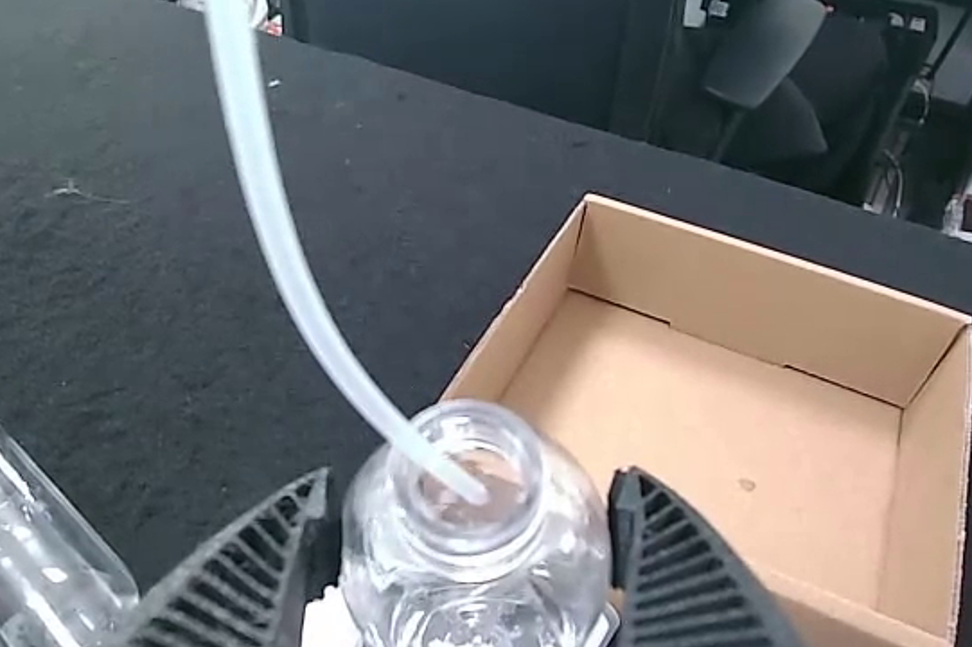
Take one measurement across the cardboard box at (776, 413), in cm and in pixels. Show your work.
True size ≈ 18.7 cm
Endpoints: (557, 236), (960, 561)
Size in pixels = √((960 − 557)² + (561 − 236)²) = 518 px
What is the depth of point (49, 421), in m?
0.330
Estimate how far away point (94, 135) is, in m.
0.480
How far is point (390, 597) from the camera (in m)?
0.122
